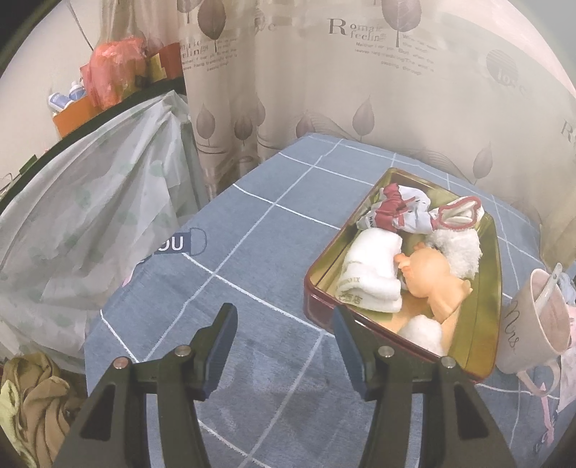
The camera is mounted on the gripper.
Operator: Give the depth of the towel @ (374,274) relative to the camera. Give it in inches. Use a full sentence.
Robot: Relative to the camera, the towel @ (374,274) sits at a depth of 6.8 inches.
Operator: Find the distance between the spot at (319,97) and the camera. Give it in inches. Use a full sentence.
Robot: From where the picture was taken, the spot at (319,97) is about 16.2 inches away.
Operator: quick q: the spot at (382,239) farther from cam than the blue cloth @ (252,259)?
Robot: No.
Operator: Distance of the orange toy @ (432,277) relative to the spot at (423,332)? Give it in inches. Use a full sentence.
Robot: In the real scene, the spot at (423,332) and the orange toy @ (432,277) are separated by 2.1 inches, point to point.
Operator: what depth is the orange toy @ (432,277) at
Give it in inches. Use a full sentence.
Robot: The image puts the orange toy @ (432,277) at a depth of 6.4 inches.
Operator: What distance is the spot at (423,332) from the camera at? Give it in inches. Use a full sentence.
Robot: As far as I can tell, the spot at (423,332) is 5.3 inches from the camera.
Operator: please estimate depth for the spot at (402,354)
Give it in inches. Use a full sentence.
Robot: The camera's distance to the spot at (402,354) comes out to 2.7 inches.
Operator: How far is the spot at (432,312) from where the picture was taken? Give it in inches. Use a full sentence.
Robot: From the lens, the spot at (432,312) is about 6.9 inches away.
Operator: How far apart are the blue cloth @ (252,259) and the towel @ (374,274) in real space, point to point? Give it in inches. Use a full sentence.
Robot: The real-world distance between the blue cloth @ (252,259) and the towel @ (374,274) is approximately 5.0 inches.
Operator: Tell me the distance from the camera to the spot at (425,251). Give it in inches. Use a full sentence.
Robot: The camera is separated from the spot at (425,251) by 7.0 inches.
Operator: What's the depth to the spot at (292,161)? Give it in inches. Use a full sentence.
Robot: Measured from the camera, the spot at (292,161) is 14.6 inches away.
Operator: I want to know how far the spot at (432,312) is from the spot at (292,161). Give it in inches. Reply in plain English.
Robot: Straight-line distance, the spot at (432,312) to the spot at (292,161): 12.6 inches.
